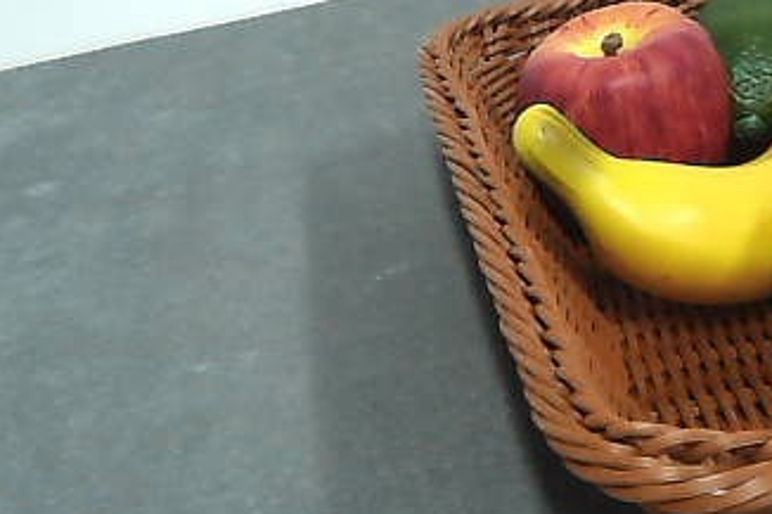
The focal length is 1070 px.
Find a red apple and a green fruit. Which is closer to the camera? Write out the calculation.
Red apple: at (635, 74), depth ≈ 33.1 cm
Green fruit: at (768, 22), depth ≈ 37.5 cm
Depths: 33.1 < 37.5
Answer: red apple
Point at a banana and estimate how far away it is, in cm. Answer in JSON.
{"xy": [687, 233], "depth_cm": 29.5}
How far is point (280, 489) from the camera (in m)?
0.317
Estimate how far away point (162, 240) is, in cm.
46.6
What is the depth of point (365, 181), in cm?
47.7
